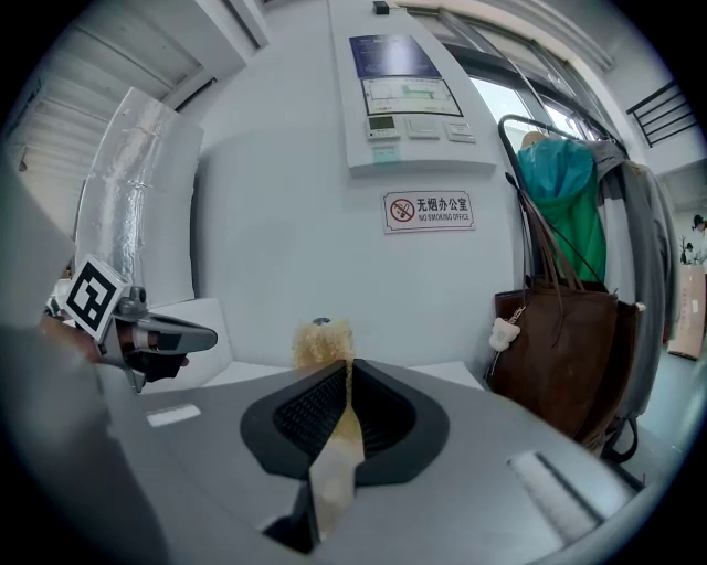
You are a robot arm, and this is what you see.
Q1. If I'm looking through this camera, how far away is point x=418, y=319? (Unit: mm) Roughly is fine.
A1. 417 mm

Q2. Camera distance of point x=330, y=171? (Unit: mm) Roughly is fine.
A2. 429 mm

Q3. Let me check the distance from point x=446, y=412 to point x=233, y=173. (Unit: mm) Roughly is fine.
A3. 752 mm

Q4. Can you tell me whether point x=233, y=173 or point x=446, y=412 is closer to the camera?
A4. Point x=446, y=412

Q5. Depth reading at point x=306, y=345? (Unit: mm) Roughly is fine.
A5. 124 mm

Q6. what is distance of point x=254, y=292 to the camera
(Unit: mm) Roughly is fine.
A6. 467 mm

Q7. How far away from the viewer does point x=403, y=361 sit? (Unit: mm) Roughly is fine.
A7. 424 mm

